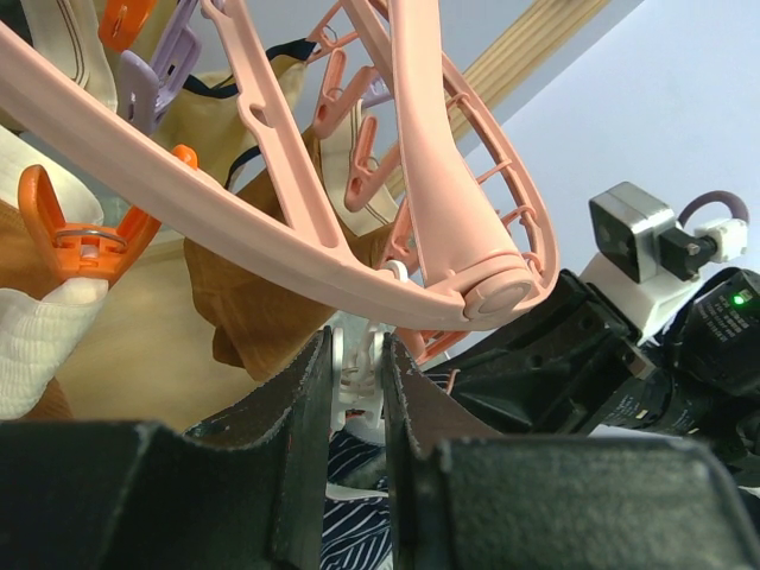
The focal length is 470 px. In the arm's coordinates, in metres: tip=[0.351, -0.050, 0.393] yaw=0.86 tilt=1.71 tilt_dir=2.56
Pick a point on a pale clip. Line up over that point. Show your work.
Pale clip: pixel (355, 386)
Where the gripper would land: (359, 343)
Gap right in the image ≈ 0.003 m
Gap up in the image ≈ -0.014 m
Image right, in the arm's axes = (cos(yaw), sin(yaw)) = (cos(0.86), sin(0.86)) = (0.652, 0.758)
Image up, in the arm's axes = (-sin(yaw), cos(yaw)) = (-0.758, 0.652)
Move = gap right × image right + gap up × image up = 0.003 × (0.652, 0.758) + (-0.014) × (-0.758, 0.652) = (0.013, -0.007) m
Target = tip + move = (0.351, -0.050) + (0.013, -0.007) = (0.364, -0.057) m
Length of the move = √(0.013² + (-0.007)²) = 0.015 m
Lined up to begin with (within 0.02 m)? 0.015 < 0.02, so yes
